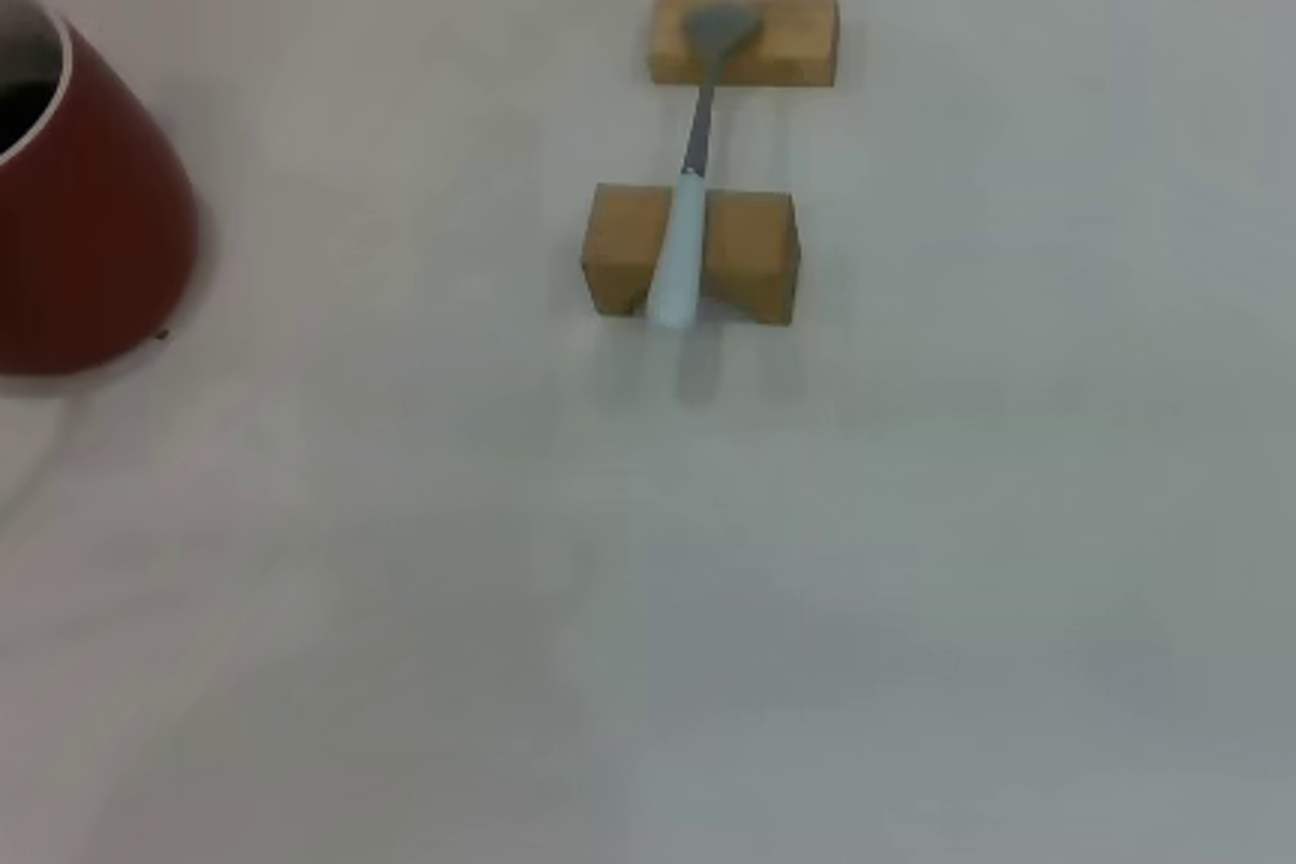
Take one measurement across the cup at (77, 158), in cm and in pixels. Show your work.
Real span ~ 10.3 cm
Edges: (77, 370), (78, 34)
Span in pixels = sqrt((78 - 77)**2 + (370 - 34)**2) = 336 px
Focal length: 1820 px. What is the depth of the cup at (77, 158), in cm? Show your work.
Distance = focal length * real span / span in pixels = 1820 * 10.3 / 336 = 55.8 cm
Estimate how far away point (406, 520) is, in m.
0.543
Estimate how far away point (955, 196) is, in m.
0.596
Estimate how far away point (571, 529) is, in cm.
53.9
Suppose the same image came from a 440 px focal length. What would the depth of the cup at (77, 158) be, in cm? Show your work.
Distance = focal length * real span / span in pixels = 440 * 10.3 / 336 = 13.5 cm
